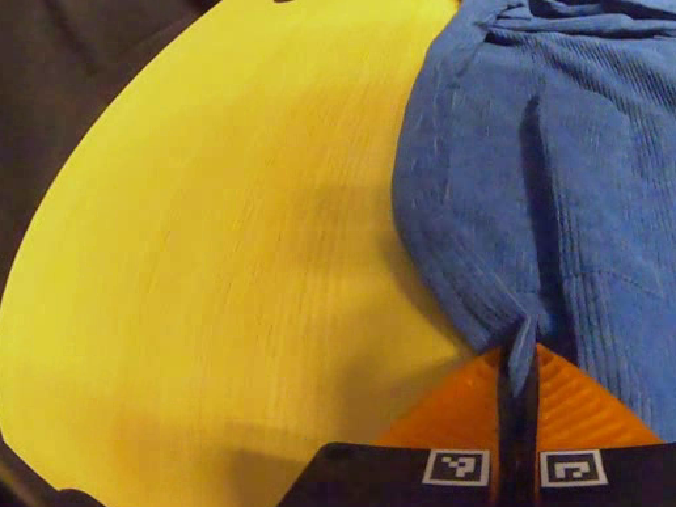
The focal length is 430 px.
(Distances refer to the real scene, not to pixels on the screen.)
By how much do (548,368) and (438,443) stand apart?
0.05m

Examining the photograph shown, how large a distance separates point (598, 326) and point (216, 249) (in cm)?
18.3

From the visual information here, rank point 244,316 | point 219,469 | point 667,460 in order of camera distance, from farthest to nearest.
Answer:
1. point 244,316
2. point 219,469
3. point 667,460

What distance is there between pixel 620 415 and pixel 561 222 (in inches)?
3.85

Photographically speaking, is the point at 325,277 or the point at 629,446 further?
the point at 325,277

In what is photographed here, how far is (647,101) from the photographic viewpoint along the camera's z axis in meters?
0.18

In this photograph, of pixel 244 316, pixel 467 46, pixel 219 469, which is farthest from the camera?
pixel 467 46

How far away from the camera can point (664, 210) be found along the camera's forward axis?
14.4 cm

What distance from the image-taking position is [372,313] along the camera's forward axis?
173 mm

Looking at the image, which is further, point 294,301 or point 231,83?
point 231,83

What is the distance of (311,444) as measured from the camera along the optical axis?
5.97 inches

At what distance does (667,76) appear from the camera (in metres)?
0.17

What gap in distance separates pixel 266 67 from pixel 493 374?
30.9cm

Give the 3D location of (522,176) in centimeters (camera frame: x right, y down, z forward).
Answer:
(8.7, -4.2, 18.2)

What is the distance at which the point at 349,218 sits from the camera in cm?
20.4

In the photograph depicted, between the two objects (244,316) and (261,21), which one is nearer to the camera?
(244,316)

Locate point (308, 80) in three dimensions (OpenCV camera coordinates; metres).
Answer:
(-0.031, -0.138, 0.285)

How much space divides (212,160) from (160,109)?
125mm

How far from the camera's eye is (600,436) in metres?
0.08

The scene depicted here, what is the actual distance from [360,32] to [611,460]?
0.36 m

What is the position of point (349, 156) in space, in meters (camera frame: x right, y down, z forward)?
(0.004, -0.060, 0.228)

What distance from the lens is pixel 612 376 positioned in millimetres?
111

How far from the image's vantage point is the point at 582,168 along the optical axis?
0.541 ft
